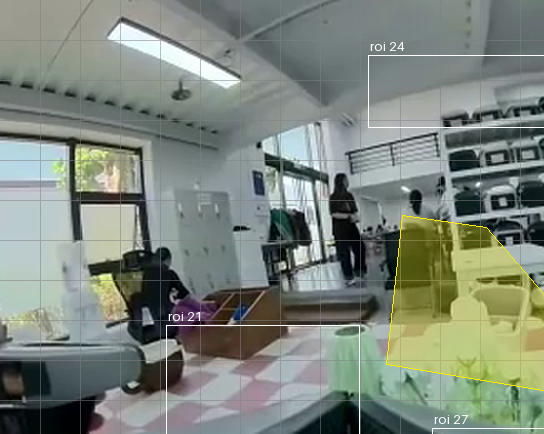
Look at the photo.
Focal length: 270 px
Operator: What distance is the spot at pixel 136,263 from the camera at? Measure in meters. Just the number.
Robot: 2.44
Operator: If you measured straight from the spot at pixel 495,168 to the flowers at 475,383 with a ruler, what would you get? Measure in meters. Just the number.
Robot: 2.66
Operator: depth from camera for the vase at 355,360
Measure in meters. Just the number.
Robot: 0.19
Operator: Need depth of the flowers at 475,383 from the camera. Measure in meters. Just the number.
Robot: 0.13
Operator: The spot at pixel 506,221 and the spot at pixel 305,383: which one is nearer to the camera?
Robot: spot at pixel 305,383
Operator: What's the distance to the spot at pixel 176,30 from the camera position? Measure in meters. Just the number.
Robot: 2.24
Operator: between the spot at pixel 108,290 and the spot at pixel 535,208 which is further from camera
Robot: spot at pixel 108,290
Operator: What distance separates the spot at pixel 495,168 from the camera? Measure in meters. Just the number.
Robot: 1.96
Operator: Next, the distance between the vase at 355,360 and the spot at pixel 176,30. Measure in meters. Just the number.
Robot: 2.82
